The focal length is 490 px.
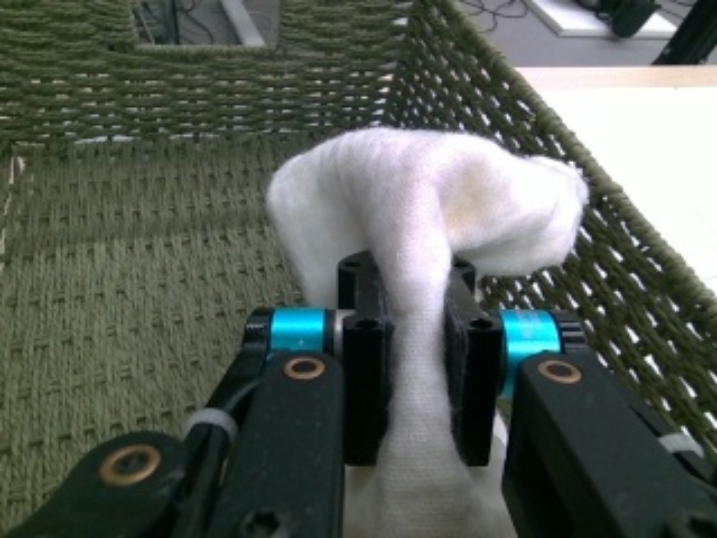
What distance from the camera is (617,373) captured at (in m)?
0.193

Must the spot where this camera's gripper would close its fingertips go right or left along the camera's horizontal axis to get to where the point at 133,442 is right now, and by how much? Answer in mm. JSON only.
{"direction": "left", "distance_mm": 36}

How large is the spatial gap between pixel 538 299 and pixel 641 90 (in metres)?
0.396

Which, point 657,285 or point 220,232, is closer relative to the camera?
point 657,285

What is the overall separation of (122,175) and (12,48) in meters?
0.083

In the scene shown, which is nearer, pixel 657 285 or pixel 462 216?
pixel 462 216

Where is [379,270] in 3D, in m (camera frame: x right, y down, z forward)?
(0.004, 0.000, 0.102)

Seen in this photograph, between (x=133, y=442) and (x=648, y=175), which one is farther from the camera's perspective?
(x=648, y=175)

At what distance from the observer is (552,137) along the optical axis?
0.210 m

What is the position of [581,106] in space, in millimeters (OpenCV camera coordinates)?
(212, -154, 461)

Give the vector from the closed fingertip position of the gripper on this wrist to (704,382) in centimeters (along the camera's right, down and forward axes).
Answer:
(10.6, 3.0, 4.8)

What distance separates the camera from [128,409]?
0.708ft

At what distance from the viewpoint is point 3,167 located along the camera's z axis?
28.3 cm

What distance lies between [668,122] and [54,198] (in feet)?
1.726

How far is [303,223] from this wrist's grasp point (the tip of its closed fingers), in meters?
0.040

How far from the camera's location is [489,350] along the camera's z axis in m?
0.078

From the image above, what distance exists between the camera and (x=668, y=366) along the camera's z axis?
173mm

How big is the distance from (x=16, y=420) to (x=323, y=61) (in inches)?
10.19

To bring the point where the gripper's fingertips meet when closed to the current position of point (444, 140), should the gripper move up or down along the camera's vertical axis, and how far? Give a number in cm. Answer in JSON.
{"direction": "up", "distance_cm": 3.8}

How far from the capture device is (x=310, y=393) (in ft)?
0.215

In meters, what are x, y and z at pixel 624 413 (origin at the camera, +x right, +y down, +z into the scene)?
(0.034, 0.018, 0.061)

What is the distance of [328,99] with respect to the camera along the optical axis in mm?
337

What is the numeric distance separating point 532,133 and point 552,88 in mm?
317

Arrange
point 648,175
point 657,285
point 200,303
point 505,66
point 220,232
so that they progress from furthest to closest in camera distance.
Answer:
point 648,175 → point 220,232 → point 200,303 → point 505,66 → point 657,285

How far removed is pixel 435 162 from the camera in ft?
0.362

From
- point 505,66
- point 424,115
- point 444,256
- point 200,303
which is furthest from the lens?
point 424,115
